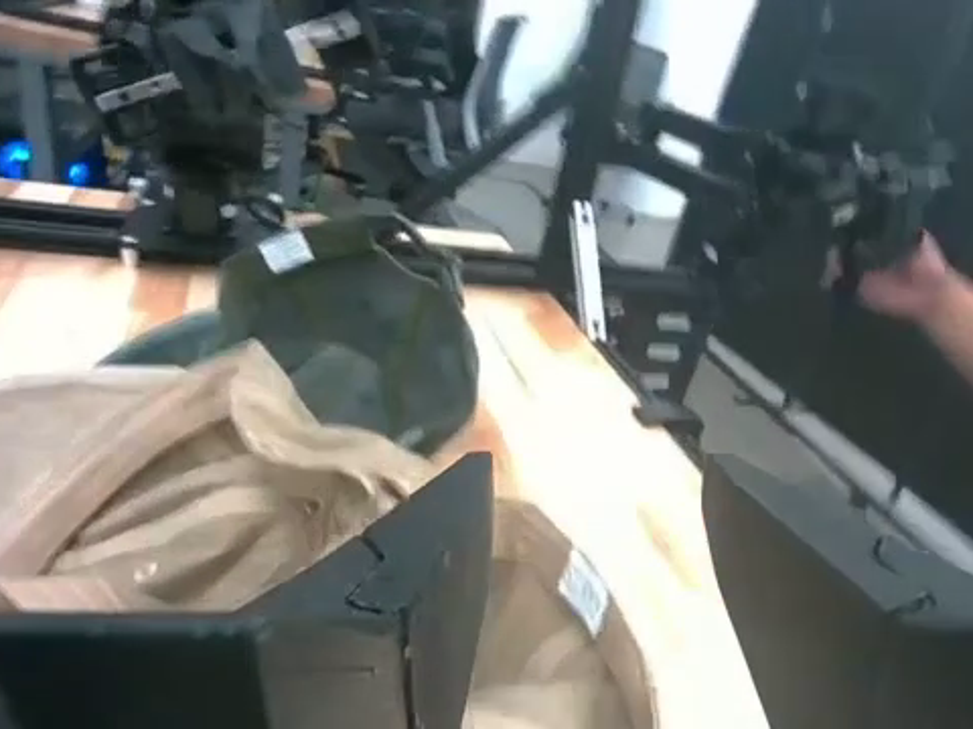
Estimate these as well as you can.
> Tell me the distance between the camera and the small white label at pixel (584, 592).
About 28.3 cm.
> Teleop question: on the wrist feed, do I drive up or down to aim at the small white label at pixel (584, 592)?
Down.
